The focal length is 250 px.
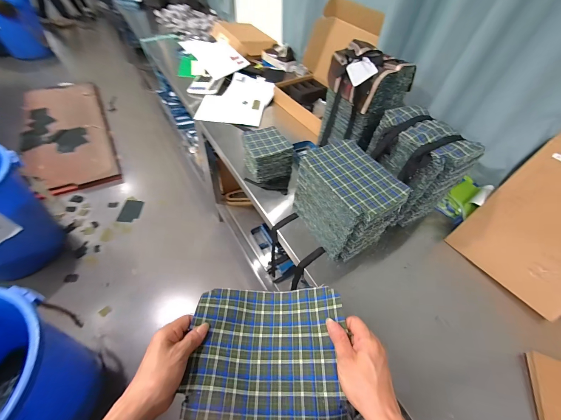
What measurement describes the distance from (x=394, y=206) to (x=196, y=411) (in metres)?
0.573

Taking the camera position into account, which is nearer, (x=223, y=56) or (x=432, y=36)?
(x=432, y=36)

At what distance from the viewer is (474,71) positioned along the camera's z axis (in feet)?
2.408

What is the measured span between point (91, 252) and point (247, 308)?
5.358ft

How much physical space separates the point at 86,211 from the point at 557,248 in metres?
2.494

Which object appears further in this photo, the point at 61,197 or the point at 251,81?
the point at 61,197

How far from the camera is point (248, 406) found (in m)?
0.336

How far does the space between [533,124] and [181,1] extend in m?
2.367

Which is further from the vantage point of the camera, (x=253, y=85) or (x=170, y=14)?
(x=170, y=14)

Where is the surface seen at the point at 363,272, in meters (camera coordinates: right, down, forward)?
(0.254, 0.191, 0.752)

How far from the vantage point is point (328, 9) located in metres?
1.134

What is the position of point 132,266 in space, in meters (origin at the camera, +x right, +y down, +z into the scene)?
(-0.920, 0.354, 1.534)

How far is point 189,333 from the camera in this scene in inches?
14.68

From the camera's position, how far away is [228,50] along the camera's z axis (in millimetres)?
1440

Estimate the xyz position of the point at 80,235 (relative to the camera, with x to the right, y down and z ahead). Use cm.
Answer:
(-133.5, 17.2, 164.8)

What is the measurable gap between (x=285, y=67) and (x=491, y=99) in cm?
103.5

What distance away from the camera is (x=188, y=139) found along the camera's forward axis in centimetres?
189.1

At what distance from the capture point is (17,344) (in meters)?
1.079

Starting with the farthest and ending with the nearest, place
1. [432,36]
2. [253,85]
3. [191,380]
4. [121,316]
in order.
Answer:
[121,316] → [253,85] → [432,36] → [191,380]

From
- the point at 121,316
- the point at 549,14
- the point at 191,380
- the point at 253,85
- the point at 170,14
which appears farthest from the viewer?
the point at 170,14

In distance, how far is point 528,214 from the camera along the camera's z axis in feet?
2.382

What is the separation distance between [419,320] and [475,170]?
0.591 m

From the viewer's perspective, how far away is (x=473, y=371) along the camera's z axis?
0.610 meters
